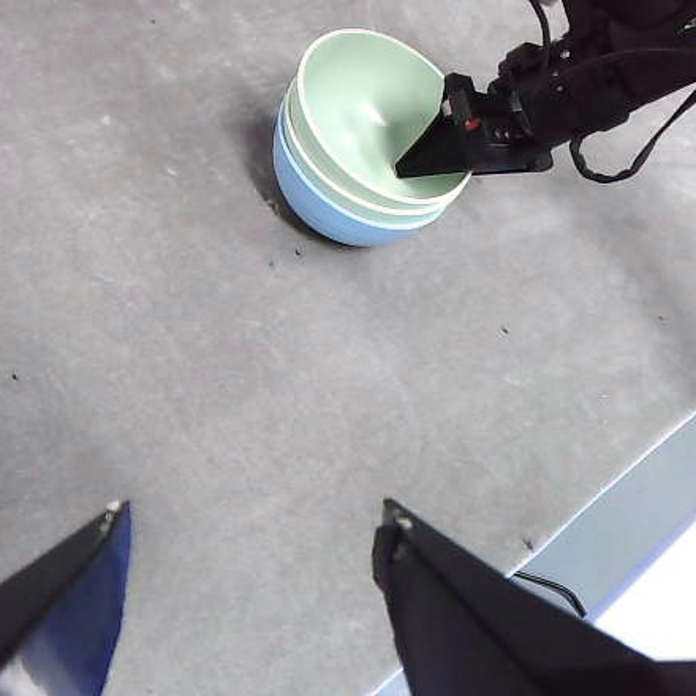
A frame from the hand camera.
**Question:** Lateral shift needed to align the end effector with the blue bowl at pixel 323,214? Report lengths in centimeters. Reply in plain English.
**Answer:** To line the gripper up with the blue bowl at pixel 323,214, it needs to move 4.6 cm right.

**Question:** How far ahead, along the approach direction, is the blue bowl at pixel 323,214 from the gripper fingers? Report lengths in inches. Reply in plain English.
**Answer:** For the fingertips to be even with the blue bowl at pixel 323,214, the arm must advance 14.9 in.

